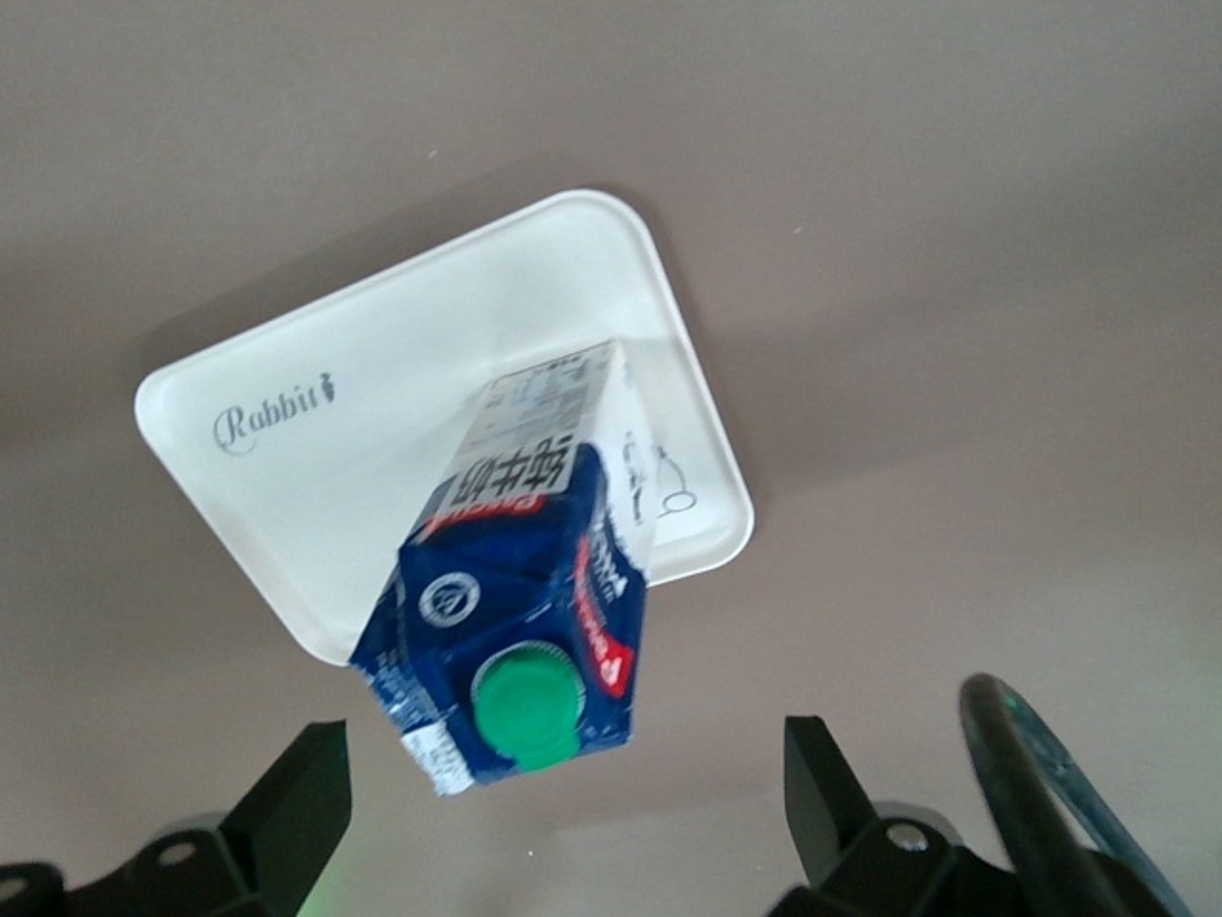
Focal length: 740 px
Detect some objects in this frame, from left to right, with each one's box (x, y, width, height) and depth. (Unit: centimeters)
- white rectangular tray: [136, 191, 618, 474], 41.5 cm
- blue milk carton: [349, 342, 308, 453], 21.6 cm

